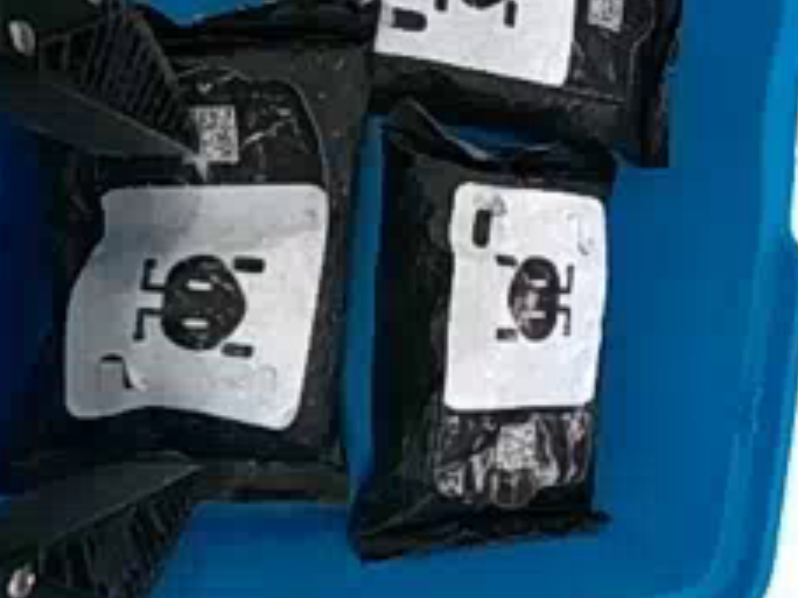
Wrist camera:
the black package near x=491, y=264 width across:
6.7 centimeters
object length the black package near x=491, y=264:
11.4 centimeters
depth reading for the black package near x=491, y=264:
21.2 centimeters
